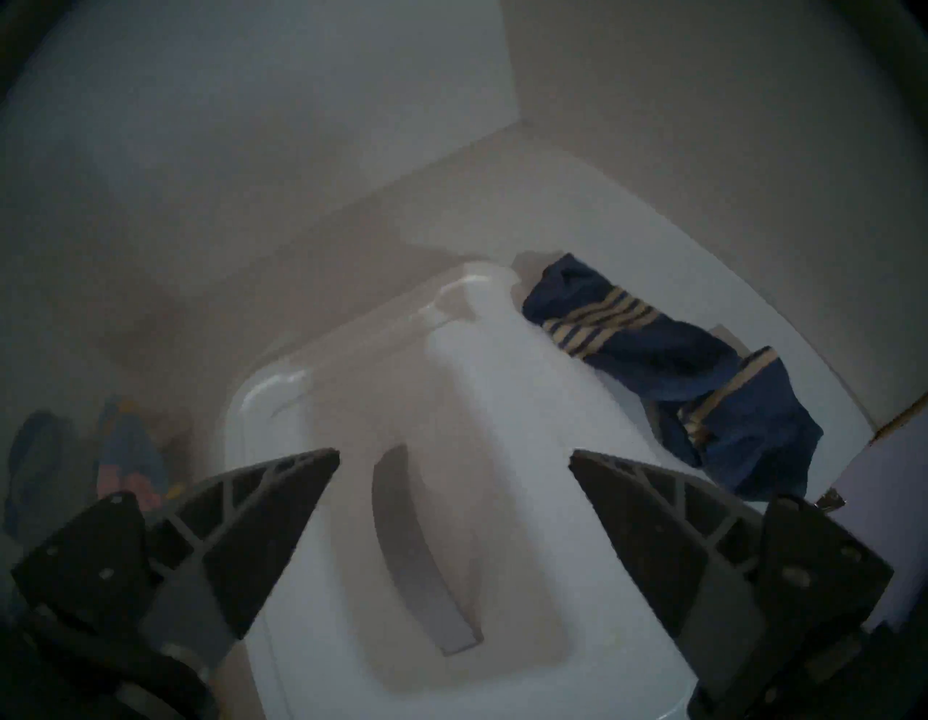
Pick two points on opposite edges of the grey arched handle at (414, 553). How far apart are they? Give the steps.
Actual size ≈ 12.5 cm
Endpoints: (377, 461), (455, 653)
Apparent size = √((455 − 377)² + (653 − 461)²) = 207 px
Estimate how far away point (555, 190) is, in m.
0.366
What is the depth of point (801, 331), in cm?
22.5
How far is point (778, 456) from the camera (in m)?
0.184
